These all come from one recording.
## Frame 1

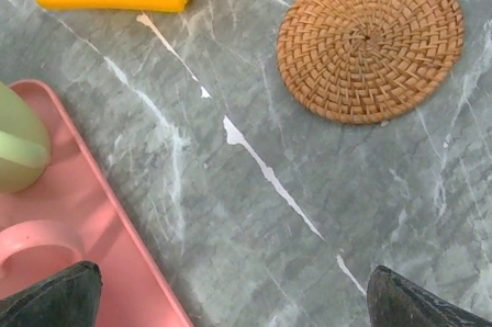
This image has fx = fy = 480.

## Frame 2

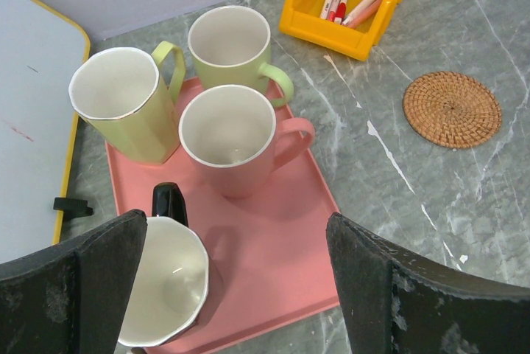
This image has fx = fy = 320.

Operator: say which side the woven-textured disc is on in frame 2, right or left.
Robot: Right
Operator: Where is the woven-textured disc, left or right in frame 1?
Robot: Right
